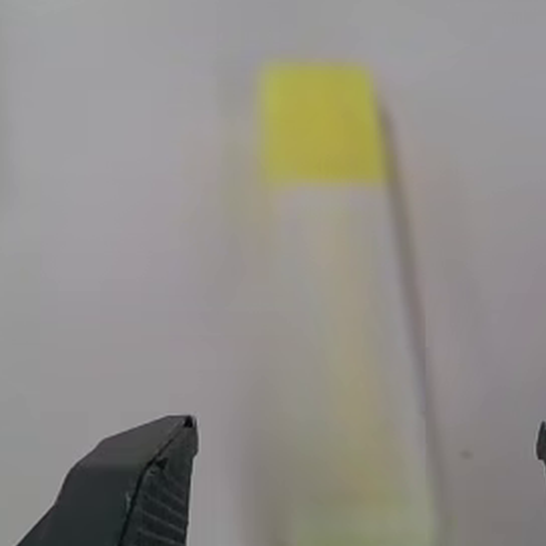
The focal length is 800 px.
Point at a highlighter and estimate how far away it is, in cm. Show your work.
Pixel: (346, 330)
Endpoints: (281, 328), (419, 319)
Apparent size = sqrt((419 - 281)^2 + (328 - 319)^2) = 138 px
Physical size ≈ 2.8 cm
Depth = focal length * physical size / apparent size = 800 * 2.8 / 138 = 16.2 cm
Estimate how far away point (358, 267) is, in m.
0.162
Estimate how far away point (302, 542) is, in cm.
13.4
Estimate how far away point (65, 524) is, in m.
0.070
